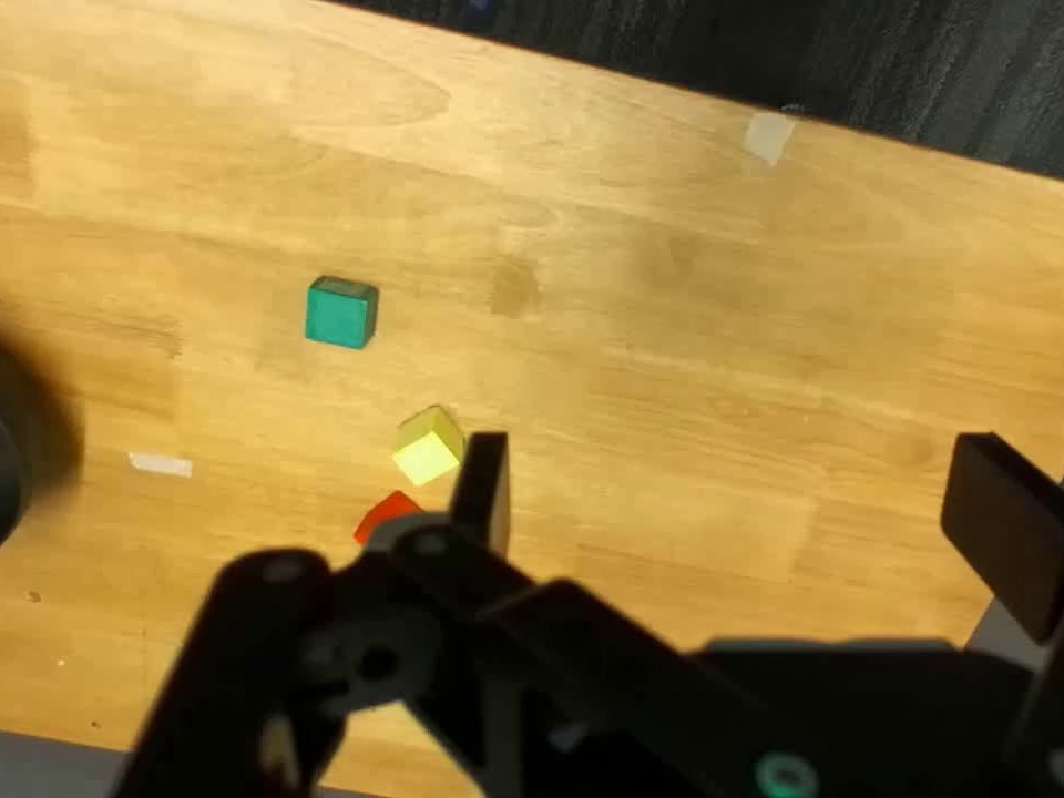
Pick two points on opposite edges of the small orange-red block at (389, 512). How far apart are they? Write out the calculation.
Physical span: about 4.8 cm
Opposite edges: (354, 533), (413, 499)
Span in pixels = sqrt((413 - 354)^2 + (533 - 499)^2) = 68 px
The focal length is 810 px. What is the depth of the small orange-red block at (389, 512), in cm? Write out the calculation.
Depth = focal length * physical span / span in pixels = 810 * 4.8 / 68 = 57.2 cm
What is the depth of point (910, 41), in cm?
109.6
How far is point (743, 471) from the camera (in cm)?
51.7
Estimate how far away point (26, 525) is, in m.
0.567
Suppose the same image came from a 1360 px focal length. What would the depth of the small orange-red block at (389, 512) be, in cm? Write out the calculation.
Depth = focal length * physical span / span in pixels = 1360 * 4.8 / 68 = 96.0 cm
